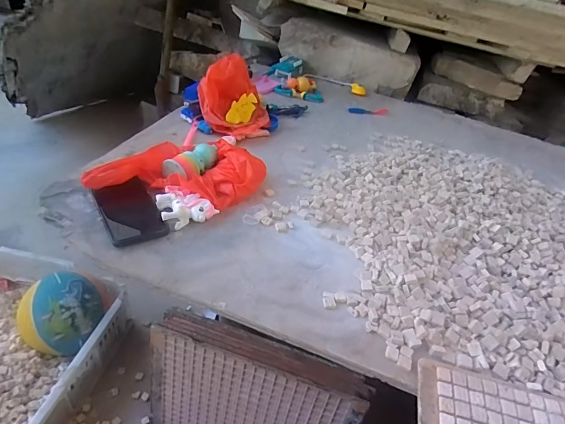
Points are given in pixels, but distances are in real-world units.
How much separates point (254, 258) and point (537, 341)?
37.4 cm

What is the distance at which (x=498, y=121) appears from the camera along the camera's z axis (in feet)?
4.234

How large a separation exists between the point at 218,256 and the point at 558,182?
90.9 centimetres

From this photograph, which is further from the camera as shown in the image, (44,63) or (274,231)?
(44,63)

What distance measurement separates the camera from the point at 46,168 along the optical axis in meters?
1.445

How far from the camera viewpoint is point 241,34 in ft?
3.900

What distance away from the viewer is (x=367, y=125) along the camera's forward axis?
974mm

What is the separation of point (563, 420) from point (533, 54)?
1.063 meters

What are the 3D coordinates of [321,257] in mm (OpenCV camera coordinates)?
(58, 69, 554)

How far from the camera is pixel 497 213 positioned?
65.9 centimetres

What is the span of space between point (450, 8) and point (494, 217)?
2.176 feet

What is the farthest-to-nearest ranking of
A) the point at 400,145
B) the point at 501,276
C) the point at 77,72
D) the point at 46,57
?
the point at 77,72 → the point at 46,57 → the point at 400,145 → the point at 501,276

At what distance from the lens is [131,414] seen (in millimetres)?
805

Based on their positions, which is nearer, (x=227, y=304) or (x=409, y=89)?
(x=227, y=304)

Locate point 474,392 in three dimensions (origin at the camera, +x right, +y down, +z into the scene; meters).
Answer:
(0.213, 0.200, 0.409)

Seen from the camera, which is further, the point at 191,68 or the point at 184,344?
the point at 191,68

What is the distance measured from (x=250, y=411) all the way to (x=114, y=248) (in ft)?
1.216

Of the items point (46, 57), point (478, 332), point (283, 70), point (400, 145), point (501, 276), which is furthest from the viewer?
point (46, 57)

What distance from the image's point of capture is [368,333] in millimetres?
459

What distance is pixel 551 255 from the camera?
1.892ft

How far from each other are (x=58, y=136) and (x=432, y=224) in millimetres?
1591

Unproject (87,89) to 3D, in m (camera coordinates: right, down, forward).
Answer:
(-0.860, -0.539, 1.629)

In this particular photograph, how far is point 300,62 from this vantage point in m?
1.133
